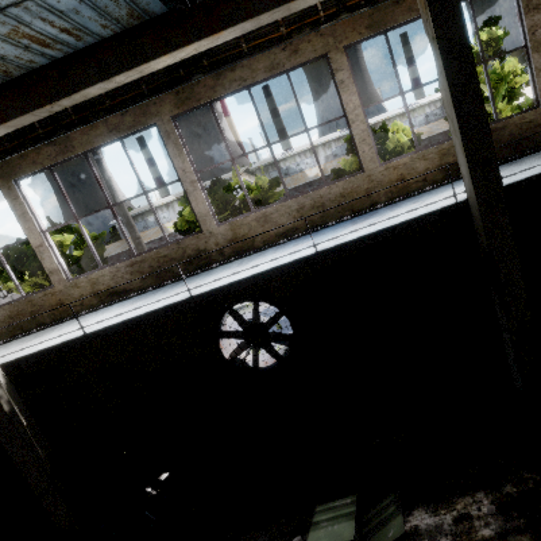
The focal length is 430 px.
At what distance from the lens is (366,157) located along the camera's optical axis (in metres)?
9.88

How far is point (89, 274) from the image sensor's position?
11311 millimetres

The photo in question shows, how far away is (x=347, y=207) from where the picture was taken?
10.2 m

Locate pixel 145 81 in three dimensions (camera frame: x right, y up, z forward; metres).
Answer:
(-2.65, 4.07, 9.98)

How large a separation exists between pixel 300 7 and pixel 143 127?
4859 mm

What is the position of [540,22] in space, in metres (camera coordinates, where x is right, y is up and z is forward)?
(5.71, 5.21, 8.84)

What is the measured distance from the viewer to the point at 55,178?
429 inches

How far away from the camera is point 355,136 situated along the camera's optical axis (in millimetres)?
9805

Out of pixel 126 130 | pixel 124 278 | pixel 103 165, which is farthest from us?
pixel 103 165

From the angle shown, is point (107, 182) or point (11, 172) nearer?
point (11, 172)

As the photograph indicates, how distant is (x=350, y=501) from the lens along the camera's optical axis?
6615 millimetres

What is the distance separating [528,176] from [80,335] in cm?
899

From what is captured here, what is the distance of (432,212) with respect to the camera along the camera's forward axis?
7582mm

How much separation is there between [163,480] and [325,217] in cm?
722

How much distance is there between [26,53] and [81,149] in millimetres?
2000

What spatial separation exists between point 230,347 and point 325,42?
7750 millimetres

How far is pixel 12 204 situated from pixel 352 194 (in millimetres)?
8087

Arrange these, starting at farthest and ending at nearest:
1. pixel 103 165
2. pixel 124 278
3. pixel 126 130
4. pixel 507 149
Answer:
pixel 103 165, pixel 124 278, pixel 126 130, pixel 507 149

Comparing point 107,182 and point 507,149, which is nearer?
point 507,149

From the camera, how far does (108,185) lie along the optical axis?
50.5 ft

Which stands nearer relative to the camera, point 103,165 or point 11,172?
point 11,172

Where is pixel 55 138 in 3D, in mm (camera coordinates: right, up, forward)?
(-4784, 2962, 10566)

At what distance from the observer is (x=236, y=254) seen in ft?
35.3
